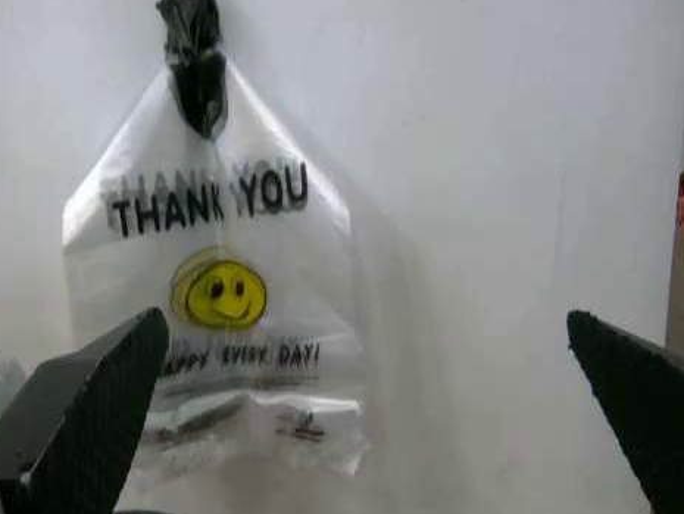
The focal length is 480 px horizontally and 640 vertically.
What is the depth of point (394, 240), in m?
0.551
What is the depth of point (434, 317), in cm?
56.5
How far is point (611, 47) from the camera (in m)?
0.483
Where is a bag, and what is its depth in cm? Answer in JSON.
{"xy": [203, 217], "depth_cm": 55.1}
